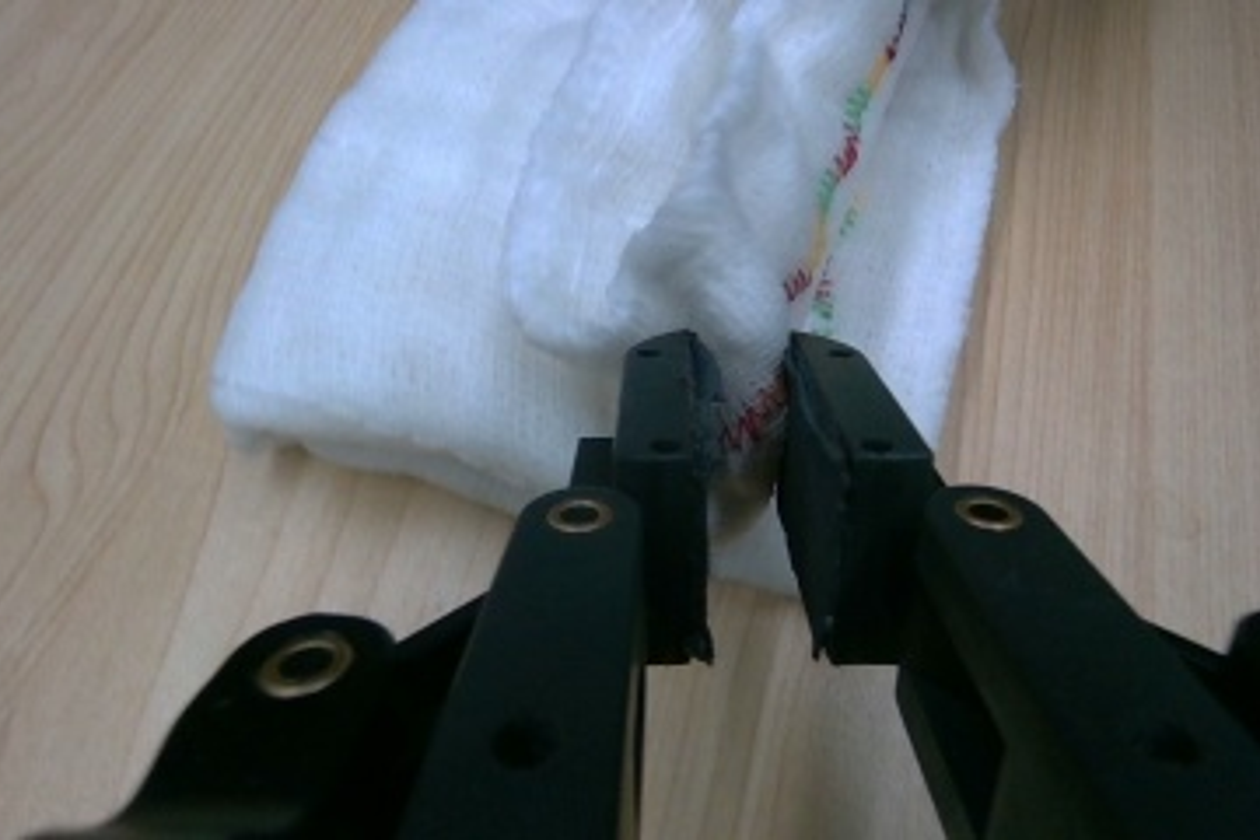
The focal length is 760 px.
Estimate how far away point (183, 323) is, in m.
0.158
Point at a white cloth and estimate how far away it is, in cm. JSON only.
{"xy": [607, 173], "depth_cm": 10.0}
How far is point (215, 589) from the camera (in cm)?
13.2
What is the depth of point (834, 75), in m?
0.110
